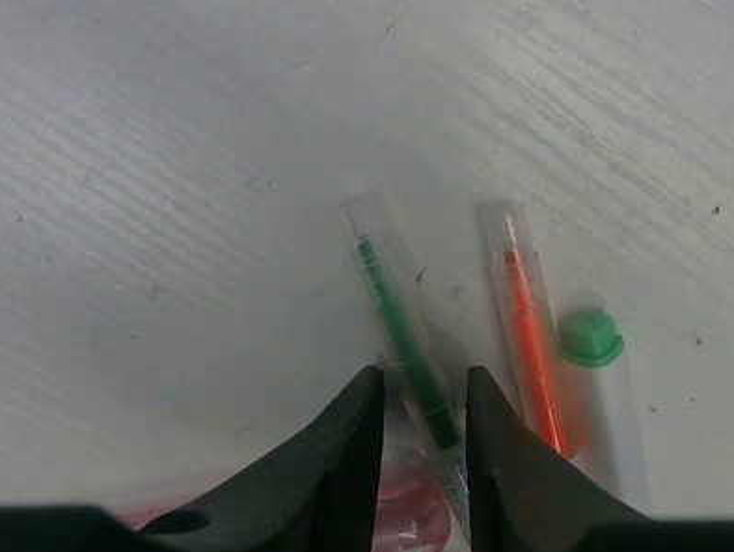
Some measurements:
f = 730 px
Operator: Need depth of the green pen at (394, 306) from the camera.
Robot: approximately 5.8in
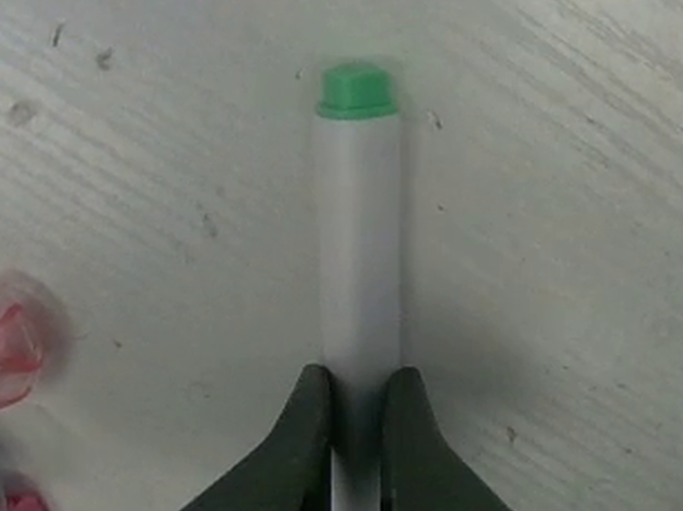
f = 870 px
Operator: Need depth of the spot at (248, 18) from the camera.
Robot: approximately 5.3in
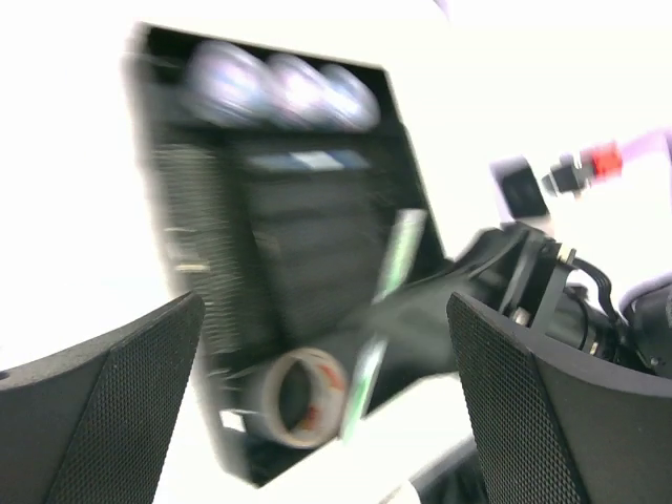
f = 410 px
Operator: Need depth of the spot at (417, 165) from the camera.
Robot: approximately 23.7in
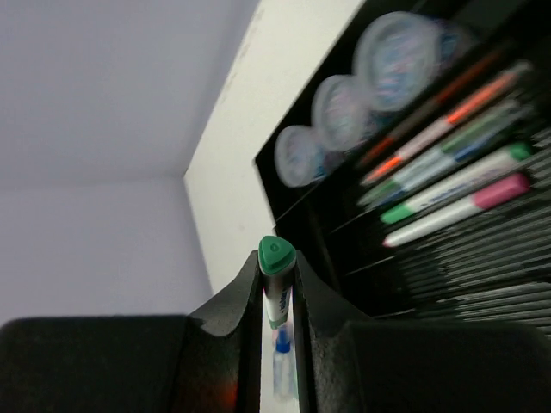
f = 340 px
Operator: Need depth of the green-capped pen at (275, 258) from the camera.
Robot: approximately 4.8in
